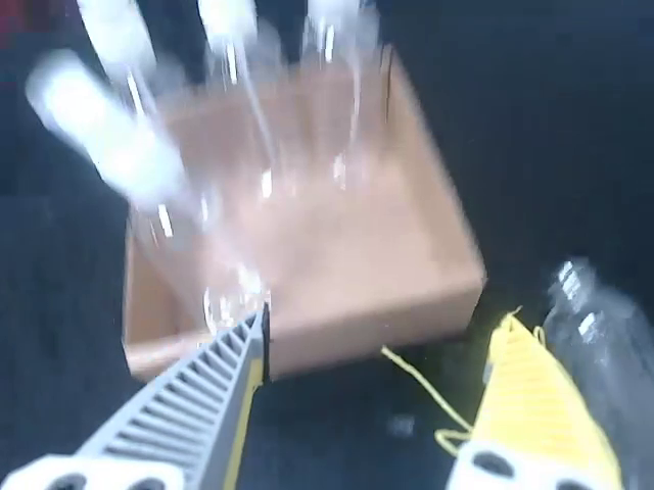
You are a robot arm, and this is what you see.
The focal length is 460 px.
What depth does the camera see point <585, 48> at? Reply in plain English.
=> The distance between the lens and point <585, 48> is 334 mm.
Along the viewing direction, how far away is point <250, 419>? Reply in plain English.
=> The camera depth at point <250, 419> is 235 mm.
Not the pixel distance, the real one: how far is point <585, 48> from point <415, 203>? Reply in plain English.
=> Measured point to point, point <585, 48> and point <415, 203> are 183 mm apart.
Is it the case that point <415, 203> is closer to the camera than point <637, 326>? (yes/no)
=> No
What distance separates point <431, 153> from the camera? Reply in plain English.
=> The picture puts point <431, 153> at a depth of 241 mm.
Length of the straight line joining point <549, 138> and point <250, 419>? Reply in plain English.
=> In the real scene, point <549, 138> and point <250, 419> are separated by 245 mm, point to point.
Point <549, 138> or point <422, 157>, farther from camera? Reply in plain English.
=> In this photo, of point <549, 138> and point <422, 157>, the more distant one is point <549, 138>.
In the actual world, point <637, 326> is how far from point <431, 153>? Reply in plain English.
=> Straight-line distance, point <637, 326> to point <431, 153>: 132 mm.
